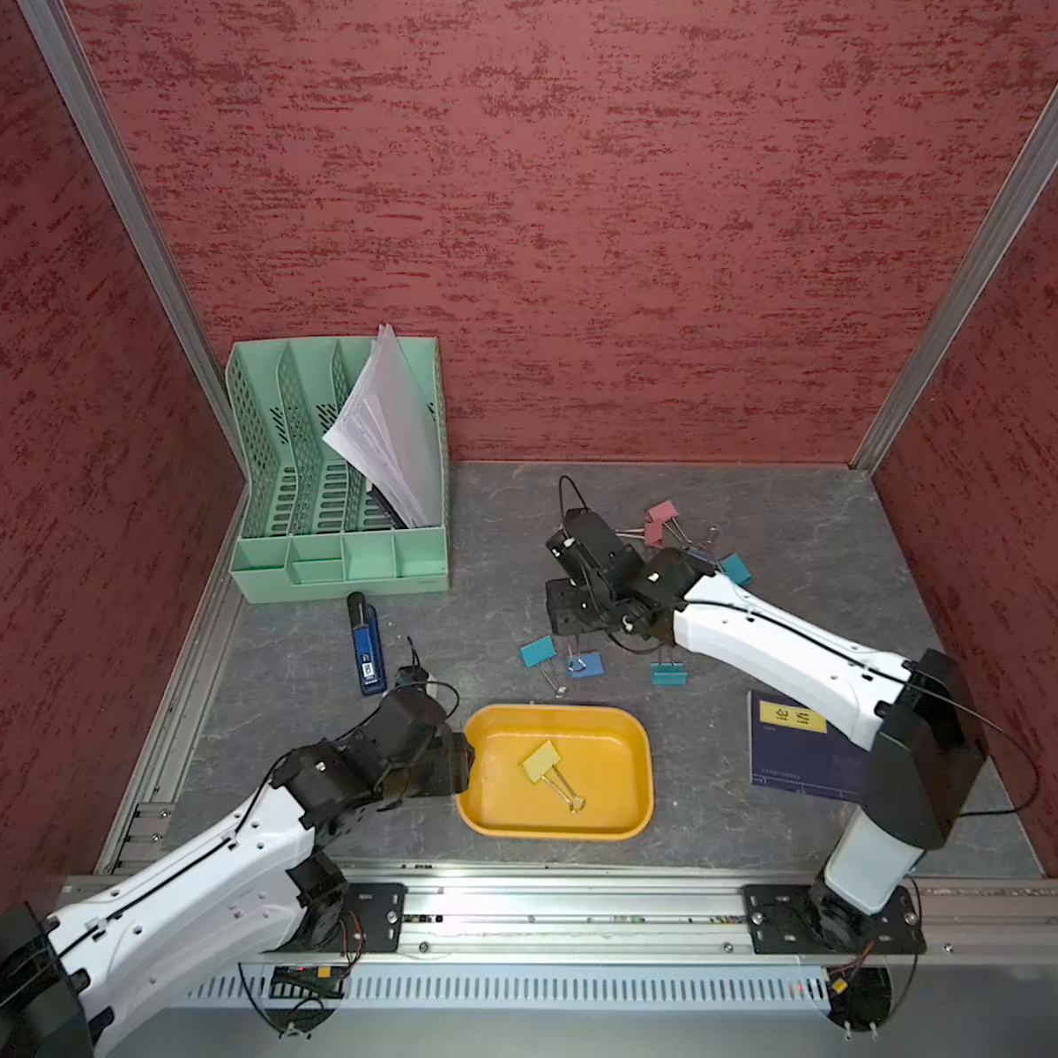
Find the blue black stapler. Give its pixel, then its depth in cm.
(367, 630), 95.0 cm
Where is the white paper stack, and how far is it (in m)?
(384, 434), 0.951 m
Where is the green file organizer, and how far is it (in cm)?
(310, 526), 112.0 cm
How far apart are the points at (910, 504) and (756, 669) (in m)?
0.787
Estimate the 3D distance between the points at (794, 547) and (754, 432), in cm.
23.4
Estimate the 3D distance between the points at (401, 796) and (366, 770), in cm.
8.1
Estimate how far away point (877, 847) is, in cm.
56.2
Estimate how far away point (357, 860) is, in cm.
81.3
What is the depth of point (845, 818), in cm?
83.5
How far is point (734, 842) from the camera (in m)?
0.818
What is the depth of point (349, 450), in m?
0.906
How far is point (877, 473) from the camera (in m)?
1.236
